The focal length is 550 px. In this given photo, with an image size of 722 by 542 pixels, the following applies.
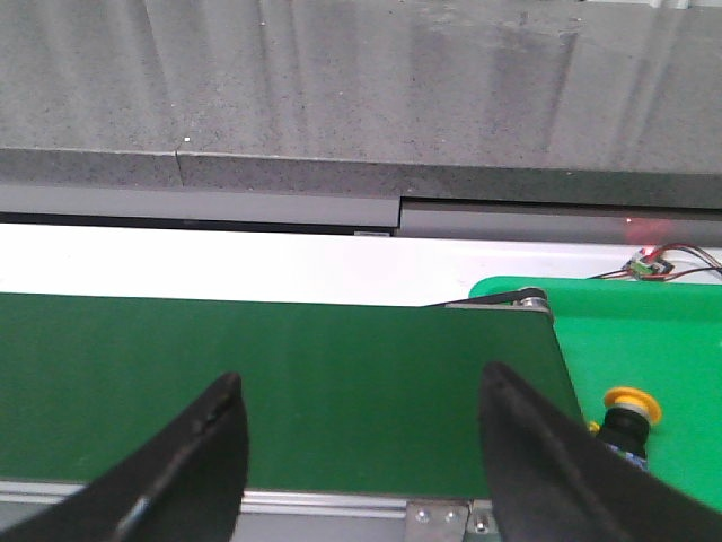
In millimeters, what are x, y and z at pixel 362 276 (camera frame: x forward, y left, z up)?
(558, 3, -17)

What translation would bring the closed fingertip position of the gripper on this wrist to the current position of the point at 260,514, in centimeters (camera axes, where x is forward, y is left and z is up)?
(20.3, 6.1, -11.5)

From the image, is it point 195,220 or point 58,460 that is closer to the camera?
point 58,460

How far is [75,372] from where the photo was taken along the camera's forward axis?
1.231 ft

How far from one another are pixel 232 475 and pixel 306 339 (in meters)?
0.295

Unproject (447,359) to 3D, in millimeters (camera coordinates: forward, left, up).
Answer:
(383, -57, -70)

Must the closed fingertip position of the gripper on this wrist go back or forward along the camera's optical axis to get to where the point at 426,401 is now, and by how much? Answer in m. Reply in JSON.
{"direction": "forward", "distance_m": 0.239}

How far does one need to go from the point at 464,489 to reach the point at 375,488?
0.163 feet

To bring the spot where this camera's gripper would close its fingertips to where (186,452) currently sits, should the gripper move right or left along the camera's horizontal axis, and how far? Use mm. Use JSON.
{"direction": "left", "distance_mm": 27}

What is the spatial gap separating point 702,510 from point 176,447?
70mm

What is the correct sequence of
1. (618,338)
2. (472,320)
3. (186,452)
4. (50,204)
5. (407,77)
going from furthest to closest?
(407,77)
(50,204)
(618,338)
(472,320)
(186,452)

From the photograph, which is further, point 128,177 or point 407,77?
point 407,77

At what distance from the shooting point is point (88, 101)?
0.642 m

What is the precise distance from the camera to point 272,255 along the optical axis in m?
0.580

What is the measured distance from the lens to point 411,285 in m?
0.549

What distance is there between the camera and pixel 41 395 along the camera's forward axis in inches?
14.19

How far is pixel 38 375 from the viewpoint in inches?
14.67

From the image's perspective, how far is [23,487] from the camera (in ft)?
1.036

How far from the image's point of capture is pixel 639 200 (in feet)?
1.845

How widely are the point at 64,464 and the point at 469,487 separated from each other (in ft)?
0.764

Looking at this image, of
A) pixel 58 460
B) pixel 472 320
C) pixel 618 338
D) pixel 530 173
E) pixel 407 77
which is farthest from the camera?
pixel 407 77

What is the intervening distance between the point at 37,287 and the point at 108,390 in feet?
0.778

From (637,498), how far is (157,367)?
35.8 centimetres

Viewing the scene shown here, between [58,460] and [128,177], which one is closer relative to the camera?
[58,460]

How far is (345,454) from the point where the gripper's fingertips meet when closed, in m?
0.226

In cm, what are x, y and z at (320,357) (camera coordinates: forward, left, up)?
(38.4, 3.1, -6.8)

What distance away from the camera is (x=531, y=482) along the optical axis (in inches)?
3.43
